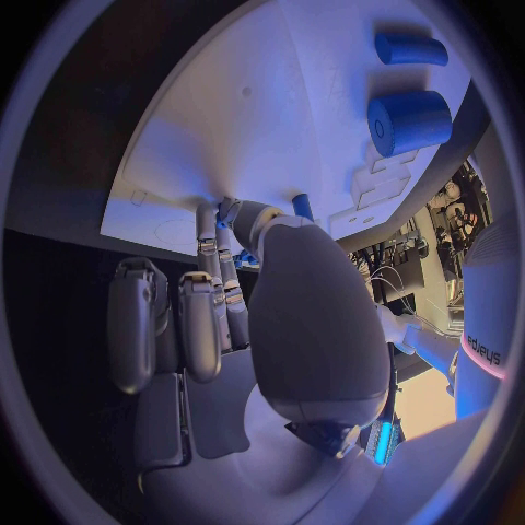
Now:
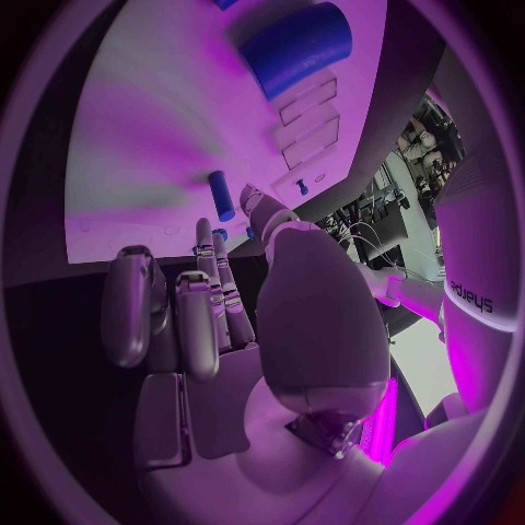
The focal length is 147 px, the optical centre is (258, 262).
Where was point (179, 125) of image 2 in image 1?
[294, 135]
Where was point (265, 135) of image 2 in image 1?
[348, 173]
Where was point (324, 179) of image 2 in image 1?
[370, 221]
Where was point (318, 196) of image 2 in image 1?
[357, 233]
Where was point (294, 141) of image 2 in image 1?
[372, 188]
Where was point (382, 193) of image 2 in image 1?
[404, 237]
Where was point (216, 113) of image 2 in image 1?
[326, 140]
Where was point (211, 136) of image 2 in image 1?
[312, 159]
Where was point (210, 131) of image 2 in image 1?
[313, 154]
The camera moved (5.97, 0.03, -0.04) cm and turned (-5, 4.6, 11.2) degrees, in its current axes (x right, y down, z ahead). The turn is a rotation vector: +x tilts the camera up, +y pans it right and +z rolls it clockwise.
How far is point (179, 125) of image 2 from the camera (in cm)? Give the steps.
Match in image 1: (294, 135)
Lens distortion: too large to triangulate
Depth ≈ 7.9 cm
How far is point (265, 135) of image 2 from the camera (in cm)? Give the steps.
Match in image 1: (348, 173)
Lens distortion: too large to triangulate
Depth ≈ 12.4 cm
